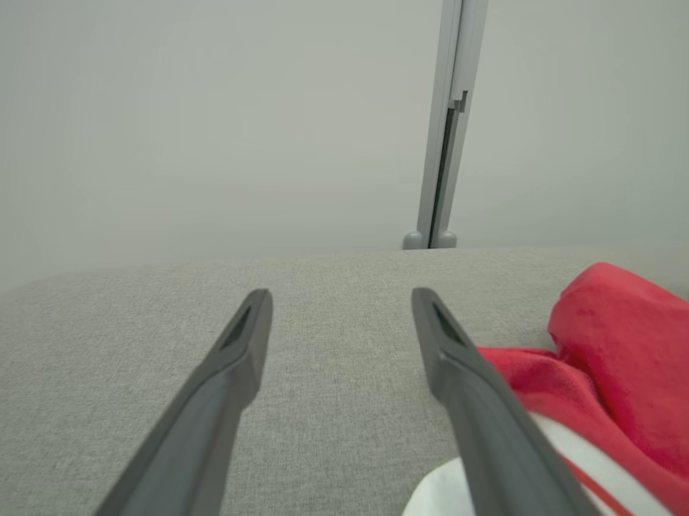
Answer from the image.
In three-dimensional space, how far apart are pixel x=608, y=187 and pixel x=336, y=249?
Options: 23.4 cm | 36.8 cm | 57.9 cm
57.9 cm

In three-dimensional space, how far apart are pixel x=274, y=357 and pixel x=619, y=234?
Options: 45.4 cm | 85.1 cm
85.1 cm

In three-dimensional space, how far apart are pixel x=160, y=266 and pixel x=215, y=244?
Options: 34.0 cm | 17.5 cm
34.0 cm

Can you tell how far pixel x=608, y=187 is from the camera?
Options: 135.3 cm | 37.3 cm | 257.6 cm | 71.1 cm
71.1 cm

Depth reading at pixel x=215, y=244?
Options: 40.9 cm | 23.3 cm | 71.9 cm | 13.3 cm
71.9 cm

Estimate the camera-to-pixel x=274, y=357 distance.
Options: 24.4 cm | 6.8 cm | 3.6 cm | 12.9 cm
24.4 cm

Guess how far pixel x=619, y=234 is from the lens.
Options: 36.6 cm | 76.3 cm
76.3 cm

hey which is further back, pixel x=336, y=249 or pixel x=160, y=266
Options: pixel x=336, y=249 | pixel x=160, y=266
pixel x=336, y=249

